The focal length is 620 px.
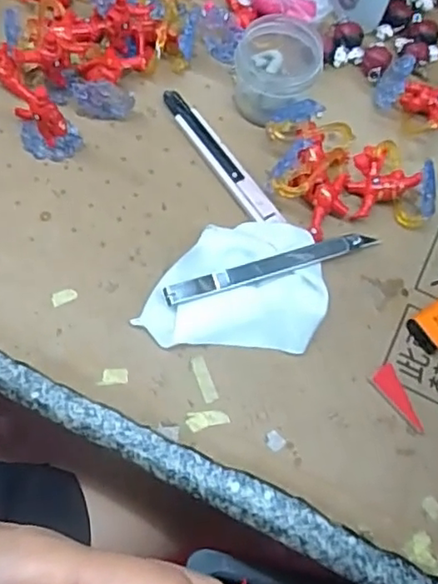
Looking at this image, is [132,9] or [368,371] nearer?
[368,371]

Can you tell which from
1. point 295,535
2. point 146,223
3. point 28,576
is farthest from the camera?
point 146,223

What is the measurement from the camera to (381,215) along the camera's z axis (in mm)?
397

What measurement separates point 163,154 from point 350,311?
0.509ft

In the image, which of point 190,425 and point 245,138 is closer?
point 190,425

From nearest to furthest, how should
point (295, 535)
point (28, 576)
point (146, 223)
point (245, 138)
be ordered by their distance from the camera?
point (28, 576) → point (295, 535) → point (146, 223) → point (245, 138)

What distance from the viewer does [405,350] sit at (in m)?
0.359

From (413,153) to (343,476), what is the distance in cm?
21.8

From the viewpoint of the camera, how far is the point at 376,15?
1.474 feet

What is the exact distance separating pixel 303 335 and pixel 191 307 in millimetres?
65

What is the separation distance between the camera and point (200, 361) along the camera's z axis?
342 mm

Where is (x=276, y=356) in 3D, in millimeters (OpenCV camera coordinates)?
(32, 36, 348)

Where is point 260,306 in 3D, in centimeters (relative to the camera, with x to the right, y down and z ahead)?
(2.3, 0.9, 35.0)

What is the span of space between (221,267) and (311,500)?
135 millimetres

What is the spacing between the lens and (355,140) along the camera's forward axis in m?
0.414

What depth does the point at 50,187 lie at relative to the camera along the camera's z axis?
38.3 centimetres

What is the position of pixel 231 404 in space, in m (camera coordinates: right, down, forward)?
(0.007, 0.061, 0.335)

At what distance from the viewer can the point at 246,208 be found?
377 millimetres

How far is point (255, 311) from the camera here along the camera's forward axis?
34.9 centimetres

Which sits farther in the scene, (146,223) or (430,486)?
(146,223)

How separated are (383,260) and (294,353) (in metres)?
0.086

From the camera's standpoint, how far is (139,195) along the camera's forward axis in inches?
15.20

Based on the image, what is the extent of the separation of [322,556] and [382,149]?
0.809 feet
